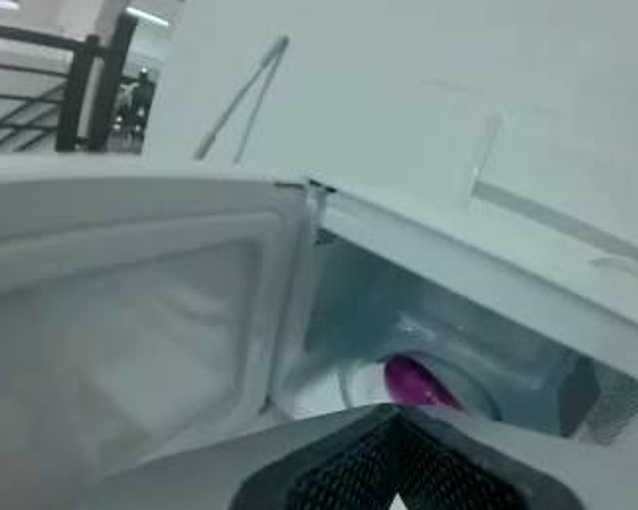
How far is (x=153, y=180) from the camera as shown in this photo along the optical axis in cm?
12.2

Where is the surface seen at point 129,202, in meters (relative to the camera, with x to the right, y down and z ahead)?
(-0.078, -0.021, 0.118)

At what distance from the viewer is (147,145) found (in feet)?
3.67

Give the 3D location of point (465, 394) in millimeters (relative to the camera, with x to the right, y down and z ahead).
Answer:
(165, 167, 301)

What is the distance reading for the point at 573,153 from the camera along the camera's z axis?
0.32 metres

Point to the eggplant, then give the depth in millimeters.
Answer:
[421,382], 257 millimeters

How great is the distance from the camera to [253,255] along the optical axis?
0.649 feet

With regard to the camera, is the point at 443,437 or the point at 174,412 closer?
the point at 443,437

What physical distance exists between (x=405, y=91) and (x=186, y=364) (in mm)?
533

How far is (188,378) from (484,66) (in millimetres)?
575

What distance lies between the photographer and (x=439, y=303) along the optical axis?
0.42 meters

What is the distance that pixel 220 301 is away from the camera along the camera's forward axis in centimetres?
19.3

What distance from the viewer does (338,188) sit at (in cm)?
21.0

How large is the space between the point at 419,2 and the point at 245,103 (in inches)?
18.98

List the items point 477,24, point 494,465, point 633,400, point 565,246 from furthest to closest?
point 477,24 → point 565,246 → point 633,400 → point 494,465

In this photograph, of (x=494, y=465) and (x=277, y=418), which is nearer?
(x=494, y=465)

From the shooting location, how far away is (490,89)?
1.307 feet

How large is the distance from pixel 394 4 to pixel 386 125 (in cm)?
26.4
